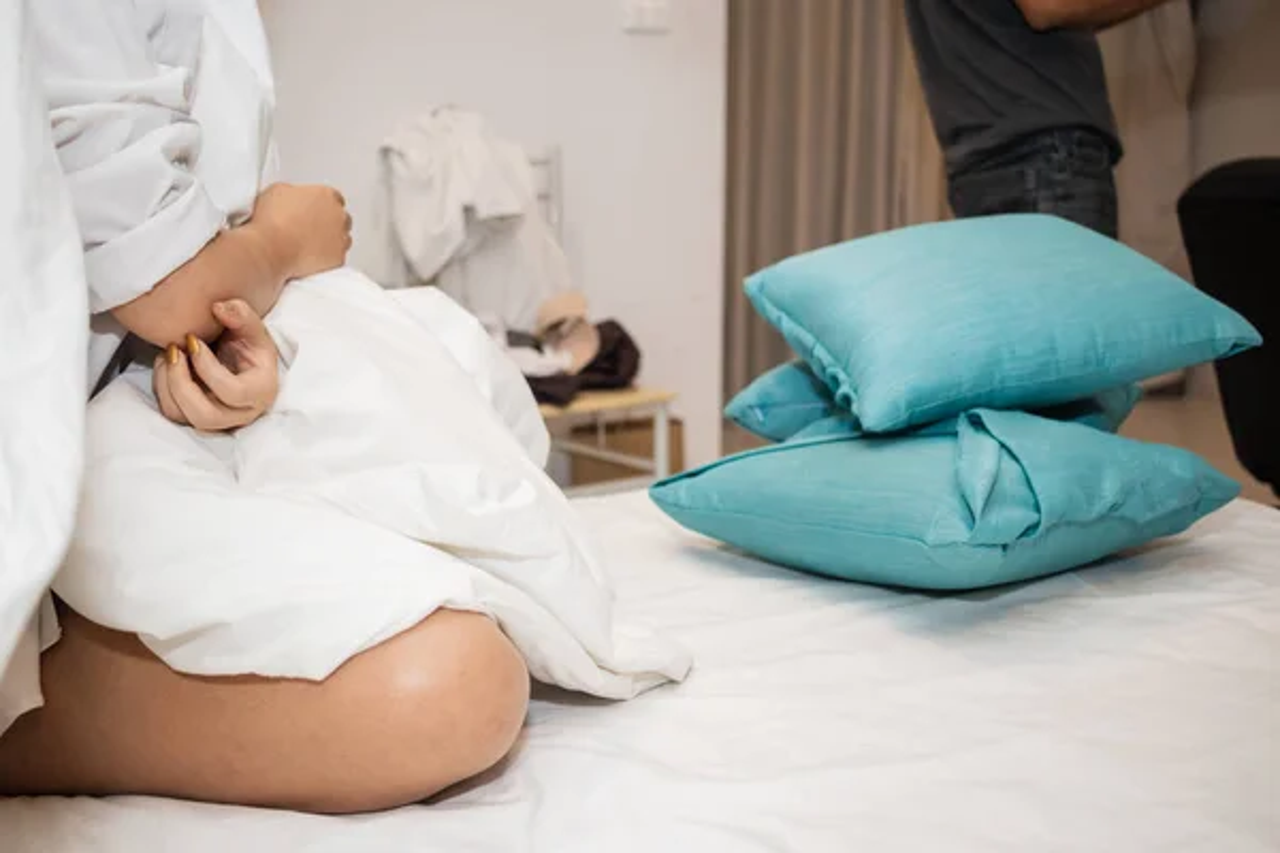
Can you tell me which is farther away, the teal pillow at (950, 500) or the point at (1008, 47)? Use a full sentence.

Of the teal pillow at (950, 500) and the point at (1008, 47), the one farther from the camera is the point at (1008, 47).

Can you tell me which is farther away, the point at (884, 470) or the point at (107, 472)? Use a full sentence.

Of the point at (884, 470) and the point at (107, 472), the one farther from the camera is the point at (884, 470).

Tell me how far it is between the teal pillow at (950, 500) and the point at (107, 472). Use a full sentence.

The 3D distance between the teal pillow at (950, 500) and the point at (107, 472) comes to 0.72 metres.

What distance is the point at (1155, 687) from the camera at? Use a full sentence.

Looking through the camera, the point at (1155, 687) is about 1.65 metres away.

